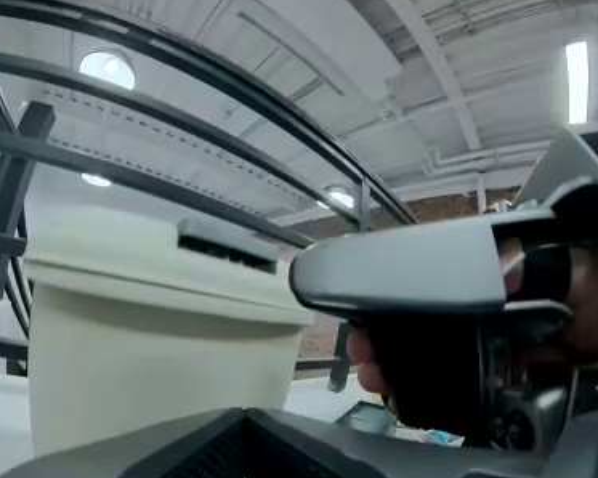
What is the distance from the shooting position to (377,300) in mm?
78

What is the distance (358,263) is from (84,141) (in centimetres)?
567.3

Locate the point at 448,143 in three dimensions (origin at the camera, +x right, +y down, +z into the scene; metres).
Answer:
(2.300, -1.501, 3.583)

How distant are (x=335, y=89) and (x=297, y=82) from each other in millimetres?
579

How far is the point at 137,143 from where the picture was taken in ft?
12.940

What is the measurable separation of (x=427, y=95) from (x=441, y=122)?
20.27 inches

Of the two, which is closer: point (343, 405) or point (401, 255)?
point (401, 255)

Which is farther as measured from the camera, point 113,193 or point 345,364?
point 113,193

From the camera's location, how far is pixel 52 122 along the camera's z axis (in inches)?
40.38

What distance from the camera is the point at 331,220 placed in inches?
212.75

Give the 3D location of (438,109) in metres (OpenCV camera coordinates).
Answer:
(1.880, -1.739, 3.054)

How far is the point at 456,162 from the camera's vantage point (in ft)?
11.721

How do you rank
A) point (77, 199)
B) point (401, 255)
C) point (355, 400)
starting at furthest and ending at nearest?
1. point (77, 199)
2. point (355, 400)
3. point (401, 255)

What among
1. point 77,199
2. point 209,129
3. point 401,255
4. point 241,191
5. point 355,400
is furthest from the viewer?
point 241,191

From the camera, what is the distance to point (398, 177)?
15.063 feet

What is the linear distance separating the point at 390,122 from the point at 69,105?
4790 mm

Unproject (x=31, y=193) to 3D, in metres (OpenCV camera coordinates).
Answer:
(-4.433, -1.071, 2.646)

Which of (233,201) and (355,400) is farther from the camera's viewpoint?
(233,201)

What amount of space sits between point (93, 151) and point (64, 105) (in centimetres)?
140.2

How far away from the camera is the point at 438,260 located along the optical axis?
0.247 feet

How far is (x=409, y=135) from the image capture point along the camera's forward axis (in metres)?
3.471

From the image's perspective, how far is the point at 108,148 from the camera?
3891 millimetres
